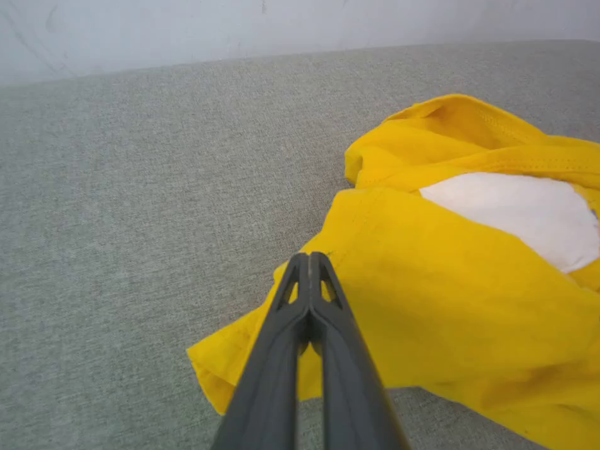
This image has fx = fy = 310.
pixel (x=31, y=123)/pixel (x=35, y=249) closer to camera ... pixel (x=35, y=249)
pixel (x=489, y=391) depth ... 120 mm
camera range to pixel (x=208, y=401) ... 134 mm
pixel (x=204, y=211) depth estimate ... 182 mm
